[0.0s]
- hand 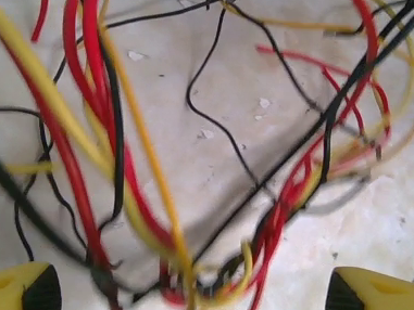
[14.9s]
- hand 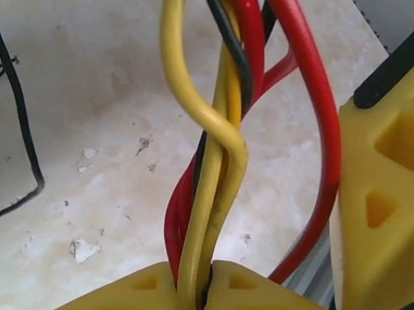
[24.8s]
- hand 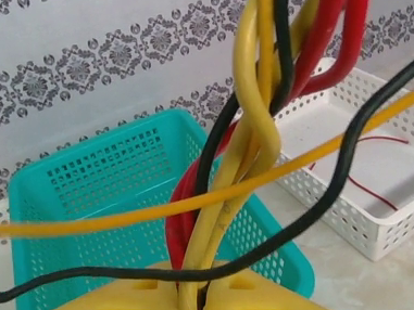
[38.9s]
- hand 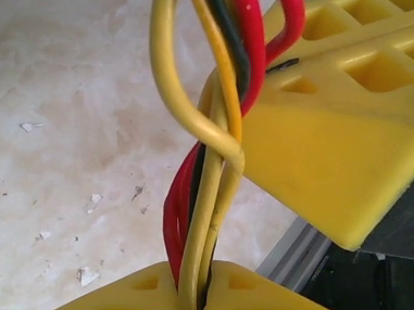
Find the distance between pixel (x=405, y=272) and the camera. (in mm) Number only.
384

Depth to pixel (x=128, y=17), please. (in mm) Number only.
394

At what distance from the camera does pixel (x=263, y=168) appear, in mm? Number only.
84

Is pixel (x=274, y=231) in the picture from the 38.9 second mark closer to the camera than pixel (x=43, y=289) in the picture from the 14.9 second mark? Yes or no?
no

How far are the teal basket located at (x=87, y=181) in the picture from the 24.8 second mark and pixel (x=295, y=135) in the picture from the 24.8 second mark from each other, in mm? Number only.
328

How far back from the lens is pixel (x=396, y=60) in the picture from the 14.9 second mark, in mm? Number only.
87

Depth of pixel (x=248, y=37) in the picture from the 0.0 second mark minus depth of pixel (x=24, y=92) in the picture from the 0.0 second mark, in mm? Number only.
82

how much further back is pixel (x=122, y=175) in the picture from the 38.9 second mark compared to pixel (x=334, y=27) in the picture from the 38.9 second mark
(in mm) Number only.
253

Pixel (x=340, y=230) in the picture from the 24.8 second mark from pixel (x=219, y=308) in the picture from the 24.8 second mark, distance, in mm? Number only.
483

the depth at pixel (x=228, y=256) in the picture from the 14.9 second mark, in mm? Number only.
293

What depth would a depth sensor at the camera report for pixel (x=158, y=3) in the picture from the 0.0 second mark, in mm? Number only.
229

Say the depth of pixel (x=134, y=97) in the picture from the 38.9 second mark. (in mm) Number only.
374

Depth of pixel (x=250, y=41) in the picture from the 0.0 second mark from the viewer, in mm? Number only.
259

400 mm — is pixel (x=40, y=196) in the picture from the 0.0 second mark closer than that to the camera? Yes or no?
yes

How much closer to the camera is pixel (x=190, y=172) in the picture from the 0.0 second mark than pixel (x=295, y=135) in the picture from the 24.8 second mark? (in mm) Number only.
473

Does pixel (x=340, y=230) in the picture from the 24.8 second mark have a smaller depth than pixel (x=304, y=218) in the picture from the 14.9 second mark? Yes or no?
no

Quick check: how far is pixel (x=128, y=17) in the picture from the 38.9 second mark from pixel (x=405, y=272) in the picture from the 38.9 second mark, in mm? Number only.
339

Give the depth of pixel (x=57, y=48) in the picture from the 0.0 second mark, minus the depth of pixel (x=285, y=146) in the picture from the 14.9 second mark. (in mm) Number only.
-173

